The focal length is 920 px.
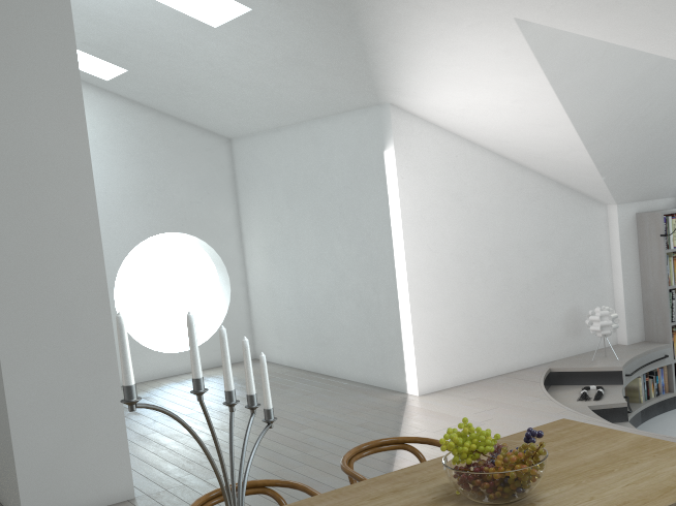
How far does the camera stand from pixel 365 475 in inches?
239

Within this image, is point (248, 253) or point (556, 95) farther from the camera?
point (248, 253)

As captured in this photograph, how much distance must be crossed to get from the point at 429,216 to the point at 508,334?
4.77 ft

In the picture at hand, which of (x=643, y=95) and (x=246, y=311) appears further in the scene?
(x=246, y=311)

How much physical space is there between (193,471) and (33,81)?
2874 mm

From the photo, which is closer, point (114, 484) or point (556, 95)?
point (114, 484)

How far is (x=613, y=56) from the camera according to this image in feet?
21.6

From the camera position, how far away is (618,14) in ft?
17.3

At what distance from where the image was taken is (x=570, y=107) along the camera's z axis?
7033mm

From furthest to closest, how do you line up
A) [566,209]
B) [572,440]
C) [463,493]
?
1. [566,209]
2. [572,440]
3. [463,493]

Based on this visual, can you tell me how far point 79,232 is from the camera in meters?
6.00

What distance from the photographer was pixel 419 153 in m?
8.15

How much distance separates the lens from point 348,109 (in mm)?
8514

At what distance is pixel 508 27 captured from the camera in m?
5.86

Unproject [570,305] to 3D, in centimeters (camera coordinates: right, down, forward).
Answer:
(234, 53, 911)

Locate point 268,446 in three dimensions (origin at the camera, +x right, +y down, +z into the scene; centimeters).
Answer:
(-53, 149, 707)

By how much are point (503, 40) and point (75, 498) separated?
4.09 m

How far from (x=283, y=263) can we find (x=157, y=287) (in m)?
8.05

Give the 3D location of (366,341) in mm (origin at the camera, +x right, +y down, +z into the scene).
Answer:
(276, 852, 8814)

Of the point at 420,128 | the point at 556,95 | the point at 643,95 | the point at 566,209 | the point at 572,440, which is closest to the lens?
the point at 572,440

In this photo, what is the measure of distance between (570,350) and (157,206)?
480 cm

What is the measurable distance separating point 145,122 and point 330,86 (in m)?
3.15

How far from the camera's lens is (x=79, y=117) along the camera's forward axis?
5.99 meters
